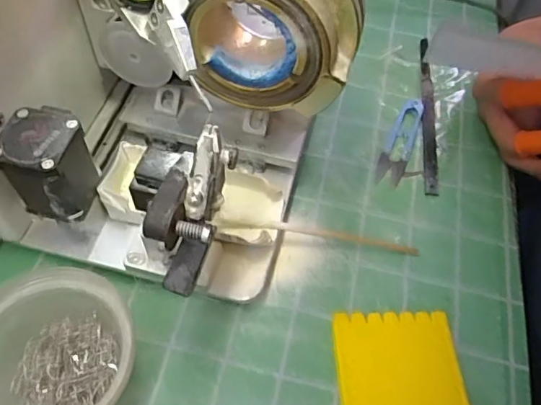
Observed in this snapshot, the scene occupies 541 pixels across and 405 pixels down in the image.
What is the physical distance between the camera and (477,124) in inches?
17.90

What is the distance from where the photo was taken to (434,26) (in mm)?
530

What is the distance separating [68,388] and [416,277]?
0.820ft

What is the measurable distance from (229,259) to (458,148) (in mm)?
241

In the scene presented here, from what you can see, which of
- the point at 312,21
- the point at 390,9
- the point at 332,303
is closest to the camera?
the point at 312,21

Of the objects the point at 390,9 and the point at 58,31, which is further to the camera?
the point at 390,9

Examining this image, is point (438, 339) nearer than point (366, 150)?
Yes

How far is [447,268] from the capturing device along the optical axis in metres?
0.370

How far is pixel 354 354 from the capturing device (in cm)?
32.1

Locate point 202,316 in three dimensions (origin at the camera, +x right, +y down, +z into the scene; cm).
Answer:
(-4.7, 7.9, 33.4)

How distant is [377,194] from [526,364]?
6.49 inches

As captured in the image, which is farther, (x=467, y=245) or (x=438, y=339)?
(x=467, y=245)

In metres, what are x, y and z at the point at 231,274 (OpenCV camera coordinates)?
(-0.027, 0.051, 0.336)

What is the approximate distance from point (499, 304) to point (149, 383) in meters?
0.256

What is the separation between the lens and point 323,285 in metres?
0.358

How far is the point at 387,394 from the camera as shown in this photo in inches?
12.17

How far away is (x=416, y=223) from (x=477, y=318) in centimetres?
8.6

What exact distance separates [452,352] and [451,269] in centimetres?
6.8

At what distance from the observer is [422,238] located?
0.386 metres

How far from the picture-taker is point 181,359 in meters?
0.322

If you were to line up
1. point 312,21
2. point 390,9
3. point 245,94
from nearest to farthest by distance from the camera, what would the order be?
point 312,21 → point 245,94 → point 390,9

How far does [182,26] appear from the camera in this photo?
24.6 cm

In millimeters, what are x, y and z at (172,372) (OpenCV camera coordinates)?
(-65, 112, 318)
